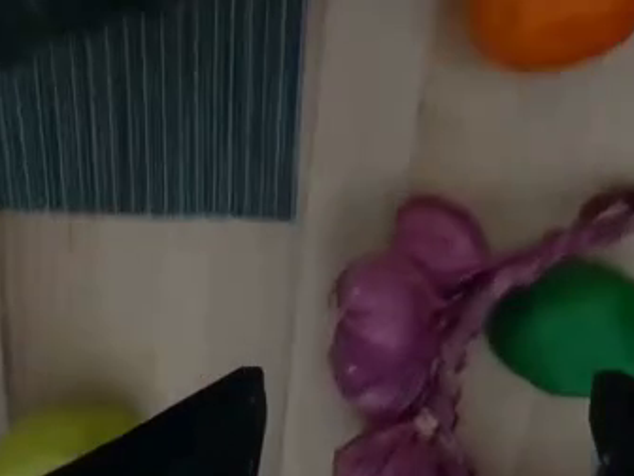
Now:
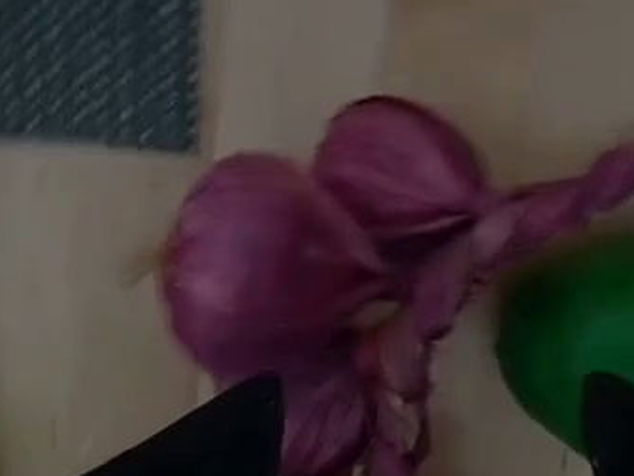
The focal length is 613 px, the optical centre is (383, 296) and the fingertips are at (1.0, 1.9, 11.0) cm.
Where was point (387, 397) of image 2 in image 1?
[445, 372]
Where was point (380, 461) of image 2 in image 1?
[440, 405]
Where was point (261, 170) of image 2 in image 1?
[393, 270]
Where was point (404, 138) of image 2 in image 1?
[445, 228]
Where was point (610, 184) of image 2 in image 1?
[556, 253]
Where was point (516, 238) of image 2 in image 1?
[512, 286]
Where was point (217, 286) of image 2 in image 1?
[388, 336]
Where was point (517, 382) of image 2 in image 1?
[503, 351]
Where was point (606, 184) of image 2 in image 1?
[554, 253]
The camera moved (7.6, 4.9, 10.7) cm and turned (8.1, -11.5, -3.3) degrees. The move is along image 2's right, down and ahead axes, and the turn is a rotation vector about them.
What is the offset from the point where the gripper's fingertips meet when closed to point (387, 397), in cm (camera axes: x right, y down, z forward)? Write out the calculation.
In image 1: (445, 372)
Lens distortion: small
With the camera's turn undone = (445, 372) rotated by (-8.1, 11.5, 3.3) degrees = (570, 475)
Disparity in x = 570 − 387 = 183 px
Pixels from centre = 570 − 383 = 187 px
Depth = (focal length × move right − pixels from centre × move ahead) / disparity = (613 × 7.6 − 187 × 10.7) / 183 = (4658.8 − 2000.9) / 183 = 2657.9 / 183 = 14.5 cm
Right of the camera = (x − centre x) × depth / focal length = (387 − 383) × 14.5 / 613 = 0.1 cm
Down from the camera = (y − centre y) × depth / focal length = (397 − 296) × 14.5 / 613 = 2.4 cm
Offset = (right, down, depth) − fingertips = (0.1, 2.4, 14.5) − (1.0, 1.9, 11.0) = (-0.9, 0.5, 3.5) cm
Is that point where the fingertips would close? no
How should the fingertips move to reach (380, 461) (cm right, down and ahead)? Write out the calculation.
In image 1: (440, 405)
Lens distortion: small
With the camera's turn undone = (440, 405) rotated by (-8.1, 11.5, 3.3) degrees = (563, 511)
Disparity in x = 563 − 380 = 183 px
Pixels from centre = 563 − 383 = 180 px
Depth = (focal length × move right − pixels from centre × move ahead) / disparity = (613 × 7.6 − 180 × 10.7) / 183 = (4658.8 − 1926) / 183 = 2732.8 / 183 = 14.9 cm
Right of the camera = (x − centre x) × depth / focal length = (380 − 383) × 14.9 / 613 = -0.1 cm
Down from the camera = (y − centre y) × depth / focal length = (461 − 296) × 14.9 / 613 = 4.0 cm
Offset = (right, down, depth) − fingertips = (-0.1, 4.0, 14.9) − (1.0, 1.9, 11.0) = (-1.1, 2.1, 3.9) cm
Is that point where the fingertips would close? no
